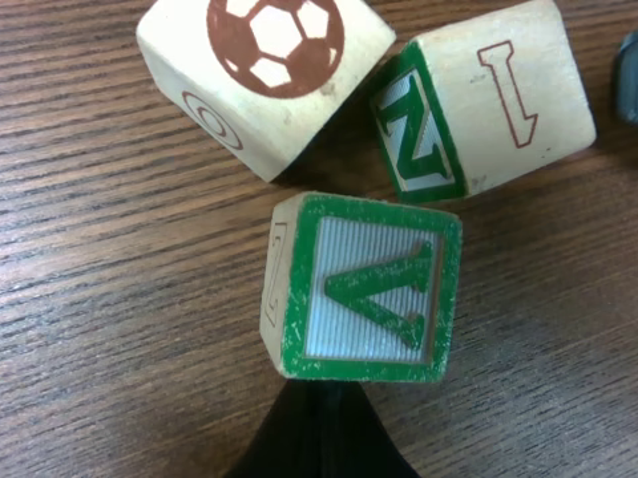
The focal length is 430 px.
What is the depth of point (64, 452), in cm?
8.9
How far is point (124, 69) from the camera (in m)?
0.091
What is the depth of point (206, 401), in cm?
9.6
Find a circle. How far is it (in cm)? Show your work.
Position in the image: (277, 37)
Endpoints: (212, 49), (343, 49)
Span in the image = 343 - 212 = 131 px
Physical span ≈ 2.1 cm
Depth = focal length × physical span / span in the image = 430 × 2.1 / 131 = 6.9 cm
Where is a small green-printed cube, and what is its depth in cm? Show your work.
Position in the image: (363, 254)
Endpoints: (349, 379), (369, 201)
Span in the image = √((369 - 349)² + (379 - 201)²) = 179 px
Physical span ≈ 3.0 cm
Depth = focal length × physical span / span in the image = 430 × 3.0 / 179 = 7.2 cm
